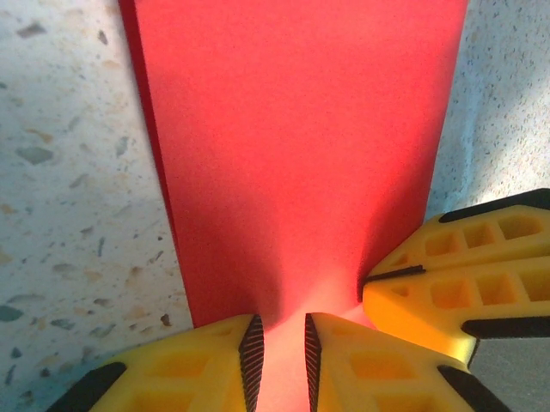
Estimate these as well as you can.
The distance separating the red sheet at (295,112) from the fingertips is 2 inches.
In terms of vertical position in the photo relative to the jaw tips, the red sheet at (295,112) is further up.
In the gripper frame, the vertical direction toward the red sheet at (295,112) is up.
